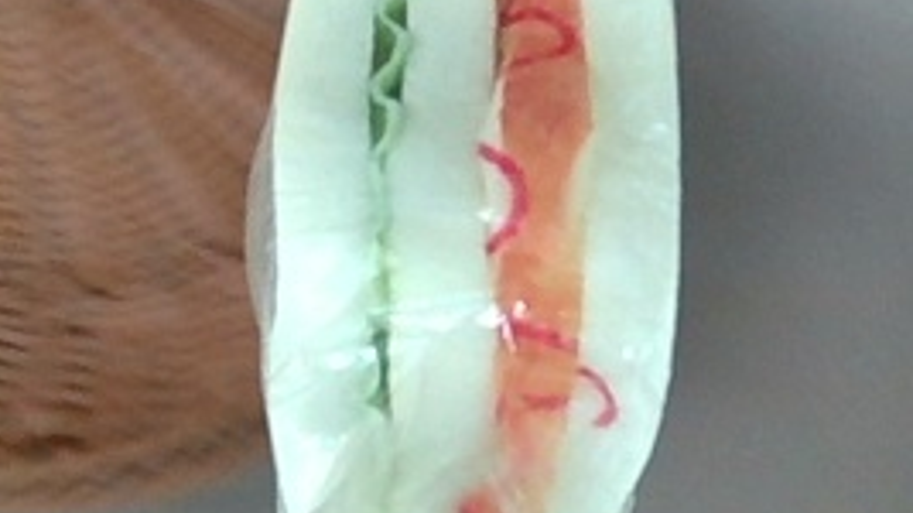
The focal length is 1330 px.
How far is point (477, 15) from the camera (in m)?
0.162
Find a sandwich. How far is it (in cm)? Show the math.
Pixel: (470, 347)
Edge pixels: (268, 403), (665, 403)
Size in the image = 665 - 268 = 397 px
Real size ≈ 4.3 cm
Depth = focal length × real size / size in the image = 1330 × 4.3 / 397 = 14.4 cm
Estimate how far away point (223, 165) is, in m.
0.322
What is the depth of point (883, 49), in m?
0.317
